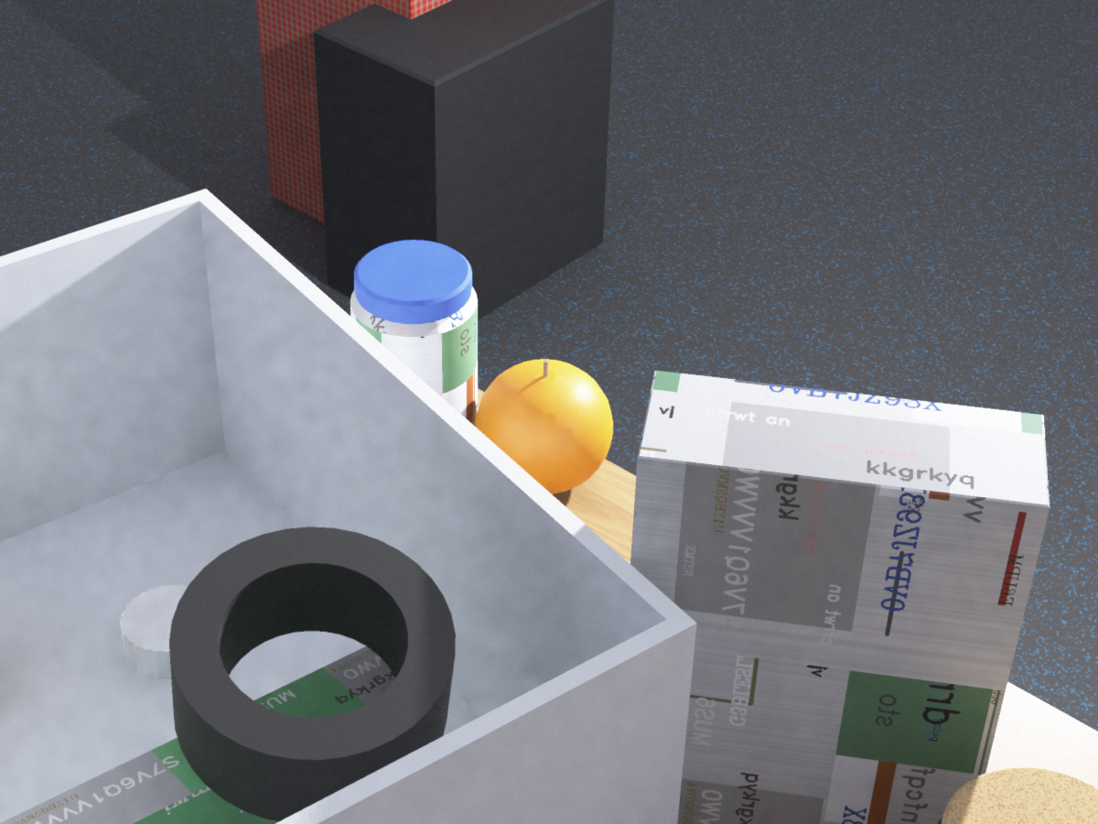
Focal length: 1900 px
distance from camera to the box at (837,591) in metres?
0.773
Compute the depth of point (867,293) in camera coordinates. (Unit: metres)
2.490
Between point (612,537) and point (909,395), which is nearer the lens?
point (612,537)
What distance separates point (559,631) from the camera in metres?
0.832
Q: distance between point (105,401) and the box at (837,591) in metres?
0.441
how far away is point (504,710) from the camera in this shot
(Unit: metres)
0.712
